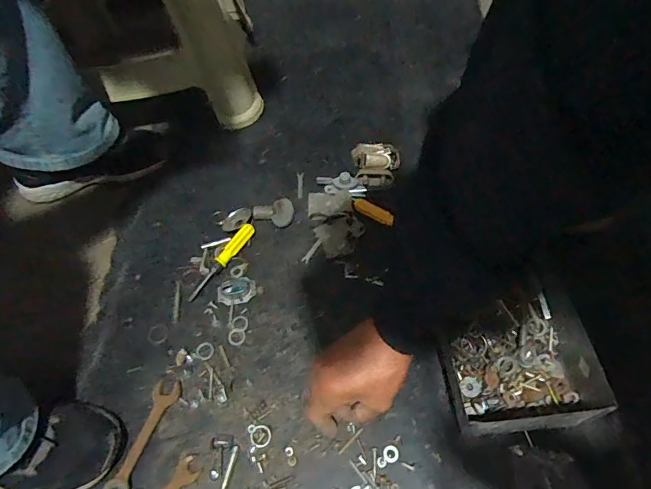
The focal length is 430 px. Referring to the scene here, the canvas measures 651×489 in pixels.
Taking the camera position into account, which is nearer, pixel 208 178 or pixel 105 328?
pixel 105 328

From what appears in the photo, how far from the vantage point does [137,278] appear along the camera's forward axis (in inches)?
23.13

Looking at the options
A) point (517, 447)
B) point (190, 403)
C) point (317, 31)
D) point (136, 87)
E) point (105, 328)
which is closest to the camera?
point (517, 447)

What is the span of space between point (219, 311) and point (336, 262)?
0.168 metres

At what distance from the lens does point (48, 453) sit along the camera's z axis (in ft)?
1.401

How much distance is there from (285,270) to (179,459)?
0.833ft

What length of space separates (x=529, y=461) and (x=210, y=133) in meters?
0.631

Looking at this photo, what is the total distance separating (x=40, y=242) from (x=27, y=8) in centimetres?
29.4

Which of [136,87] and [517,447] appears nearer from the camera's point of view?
[517,447]

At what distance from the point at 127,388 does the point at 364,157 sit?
441mm

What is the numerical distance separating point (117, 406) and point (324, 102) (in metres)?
0.576

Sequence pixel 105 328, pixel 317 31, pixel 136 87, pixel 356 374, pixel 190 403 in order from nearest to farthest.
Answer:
pixel 356 374 → pixel 190 403 → pixel 105 328 → pixel 136 87 → pixel 317 31

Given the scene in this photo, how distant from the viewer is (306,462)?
0.455m

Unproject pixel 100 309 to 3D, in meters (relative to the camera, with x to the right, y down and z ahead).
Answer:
(-0.298, 0.086, 0.565)

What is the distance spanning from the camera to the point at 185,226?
24.59 inches

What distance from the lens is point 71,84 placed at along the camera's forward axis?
1.758 ft

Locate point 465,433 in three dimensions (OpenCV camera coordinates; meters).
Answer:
(0.149, 0.201, 0.455)

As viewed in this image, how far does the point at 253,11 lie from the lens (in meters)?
0.848

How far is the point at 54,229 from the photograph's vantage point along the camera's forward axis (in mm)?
610

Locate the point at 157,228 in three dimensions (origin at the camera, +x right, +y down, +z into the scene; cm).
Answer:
(-24.7, -2.3, 62.5)

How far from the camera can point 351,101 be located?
0.772m

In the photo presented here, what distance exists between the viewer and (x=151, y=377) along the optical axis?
1.665 feet

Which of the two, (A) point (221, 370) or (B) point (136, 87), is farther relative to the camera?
(B) point (136, 87)
